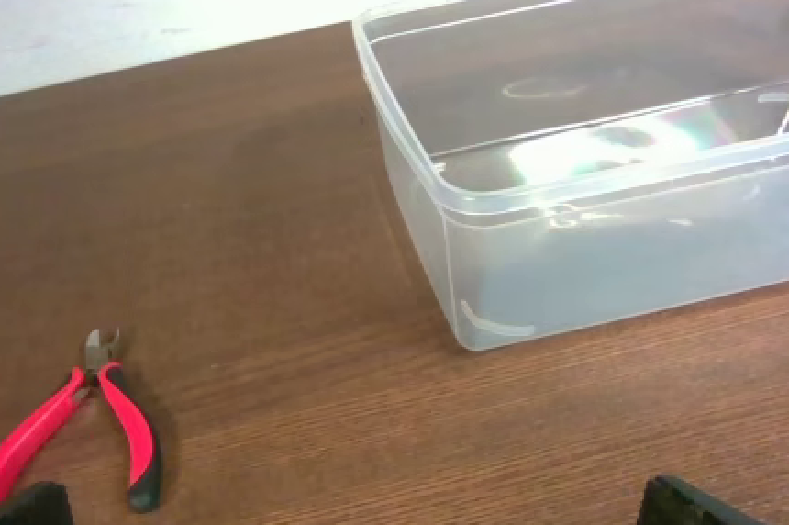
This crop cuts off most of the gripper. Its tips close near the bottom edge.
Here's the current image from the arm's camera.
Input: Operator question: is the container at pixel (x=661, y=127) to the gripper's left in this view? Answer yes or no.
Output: no
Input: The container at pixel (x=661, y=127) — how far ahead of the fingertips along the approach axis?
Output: Roughly 0.326 m.
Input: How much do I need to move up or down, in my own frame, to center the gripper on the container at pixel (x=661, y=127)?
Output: Should be 0.004 m up.
